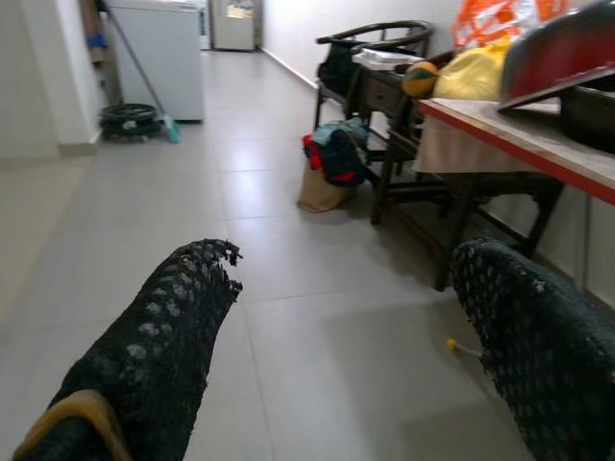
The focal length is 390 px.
In this image, the depth of point (498, 322) is roughly 8.2 cm.
Point (348, 392) lies at roughly 98.8 cm from the camera.
From where the picture was taken, point (346, 393) is about 98.5 cm away.
The estimated depth of point (423, 87) from the camera is 127.0 cm.
Ranking point (522, 357) and point (507, 64) by depth, the farther comes out as point (507, 64).
In the real scene, point (423, 87) and point (348, 392) are separated by 95.1 cm, point to point.
The distance between the lens and point (545, 384) is 7.0 cm.
